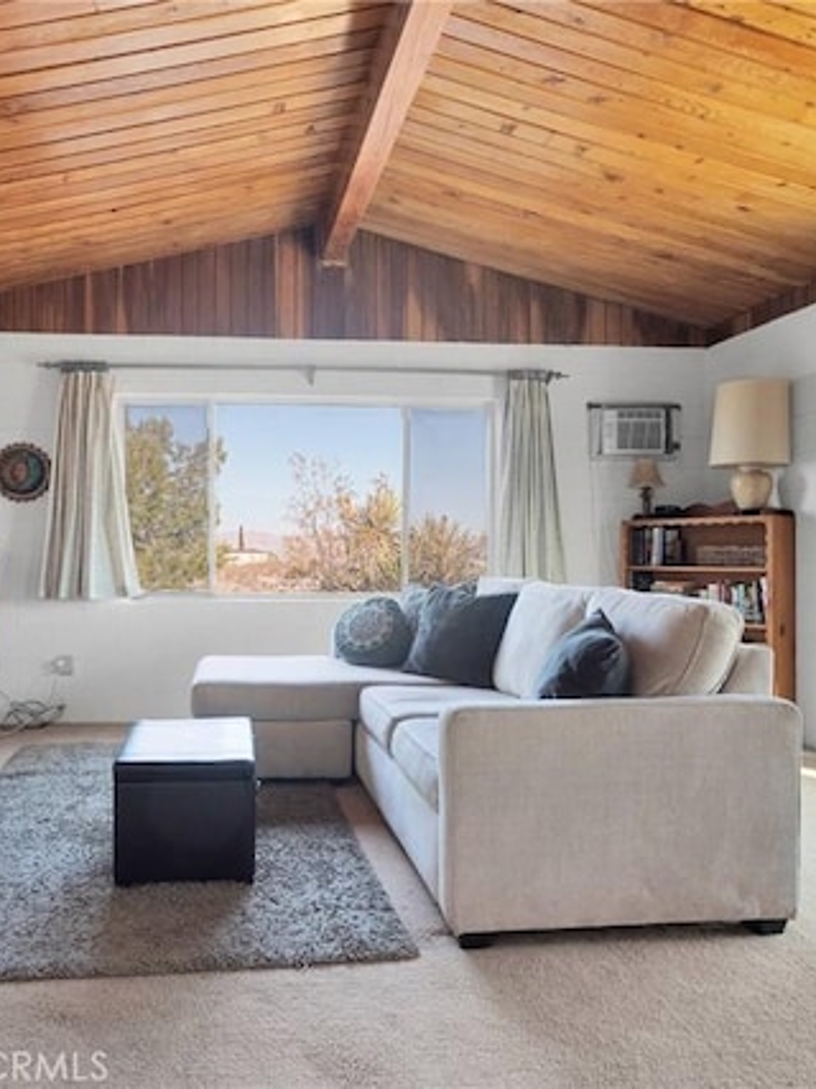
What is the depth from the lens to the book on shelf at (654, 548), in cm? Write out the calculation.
Edge pixels: (631, 546), (683, 546)
Actual span across the line of sight ≈ 30.4 cm
Span in the image = 683 - 631 = 52 px
Focal length ≈ 850 px
Depth = focal length * actual span / span in the image = 850 * 30.4 / 52 = 496.9 cm
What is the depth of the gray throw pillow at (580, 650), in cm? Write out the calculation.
Edge pixels: (537, 683), (630, 682)
Actual span across the line of sight ≈ 25.9 cm
Span in the image = sqrt((630 - 537)^2 + (683 - 682)^2) = 93 px
Depth = focal length * actual span / span in the image = 850 * 25.9 / 93 = 236.7 cm
